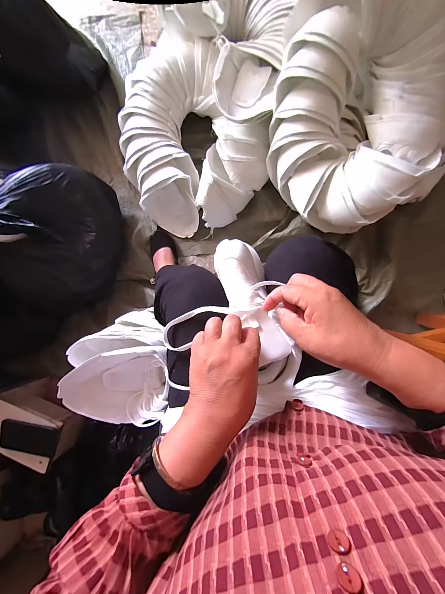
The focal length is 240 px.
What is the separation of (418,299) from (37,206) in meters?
1.147

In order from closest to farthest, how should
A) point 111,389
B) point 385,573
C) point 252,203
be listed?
point 385,573 → point 111,389 → point 252,203

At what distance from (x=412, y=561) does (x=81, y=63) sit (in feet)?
3.982

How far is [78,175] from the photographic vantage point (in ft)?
2.352

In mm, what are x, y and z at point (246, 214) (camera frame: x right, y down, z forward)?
(79, -275, 810)

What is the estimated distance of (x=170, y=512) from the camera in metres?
0.233

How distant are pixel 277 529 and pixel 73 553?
19.7cm

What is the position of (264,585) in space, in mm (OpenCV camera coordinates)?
(26, 174, 148)

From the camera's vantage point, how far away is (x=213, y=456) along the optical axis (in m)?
0.253

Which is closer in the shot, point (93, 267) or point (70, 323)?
point (93, 267)

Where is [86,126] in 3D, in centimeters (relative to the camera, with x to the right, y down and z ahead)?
(-50.8, -63.6, 91.1)

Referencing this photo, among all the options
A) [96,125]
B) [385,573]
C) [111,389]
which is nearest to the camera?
[385,573]

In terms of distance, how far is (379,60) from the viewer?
557 mm

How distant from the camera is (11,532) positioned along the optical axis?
854mm

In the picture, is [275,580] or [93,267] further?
[93,267]

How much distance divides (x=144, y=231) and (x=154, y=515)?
2.546 feet

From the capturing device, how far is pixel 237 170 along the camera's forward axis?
72.5cm

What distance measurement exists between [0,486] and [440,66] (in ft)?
5.409

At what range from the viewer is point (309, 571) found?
145 millimetres

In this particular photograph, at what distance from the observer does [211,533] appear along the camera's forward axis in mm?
187

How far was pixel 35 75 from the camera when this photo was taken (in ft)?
2.650

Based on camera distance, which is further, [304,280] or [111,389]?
[111,389]

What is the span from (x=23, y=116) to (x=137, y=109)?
0.453 m
